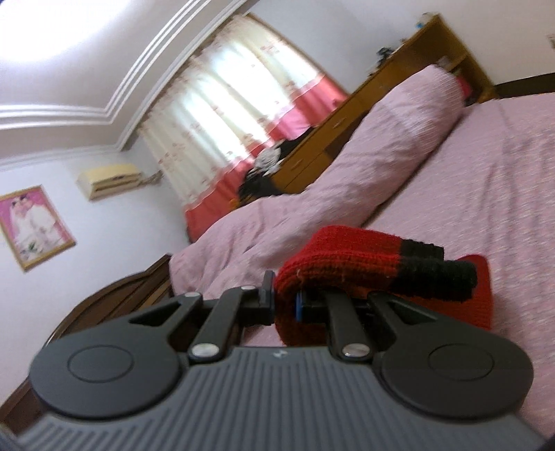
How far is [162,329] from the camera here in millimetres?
61

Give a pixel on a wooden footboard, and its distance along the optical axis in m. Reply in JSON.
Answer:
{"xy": [131, 288], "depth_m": 1.676}

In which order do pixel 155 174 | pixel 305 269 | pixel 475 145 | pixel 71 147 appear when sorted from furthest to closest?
pixel 155 174 → pixel 71 147 → pixel 475 145 → pixel 305 269

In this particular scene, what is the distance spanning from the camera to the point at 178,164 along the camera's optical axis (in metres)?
2.797

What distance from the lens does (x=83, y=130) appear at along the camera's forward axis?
2025 millimetres

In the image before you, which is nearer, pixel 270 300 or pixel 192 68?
pixel 270 300

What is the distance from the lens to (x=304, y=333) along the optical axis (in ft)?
0.362

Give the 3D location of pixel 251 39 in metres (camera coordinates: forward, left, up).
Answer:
(2.375, 0.327, 1.903)

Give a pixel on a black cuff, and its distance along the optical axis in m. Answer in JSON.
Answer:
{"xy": [435, 278], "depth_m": 0.087}

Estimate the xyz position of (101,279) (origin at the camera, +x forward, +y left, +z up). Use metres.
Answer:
(1.558, 1.354, -0.503)

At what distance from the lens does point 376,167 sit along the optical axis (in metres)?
0.658

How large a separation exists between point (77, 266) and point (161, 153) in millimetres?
1757

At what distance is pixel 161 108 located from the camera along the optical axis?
2.720 meters

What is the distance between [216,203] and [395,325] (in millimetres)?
2790

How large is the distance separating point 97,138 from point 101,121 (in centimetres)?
26.2

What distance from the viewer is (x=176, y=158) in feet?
9.153

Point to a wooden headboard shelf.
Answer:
(381, 90)

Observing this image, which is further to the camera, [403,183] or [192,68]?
[192,68]

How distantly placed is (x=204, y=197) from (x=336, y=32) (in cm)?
235.5

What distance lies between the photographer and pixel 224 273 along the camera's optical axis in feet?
3.077
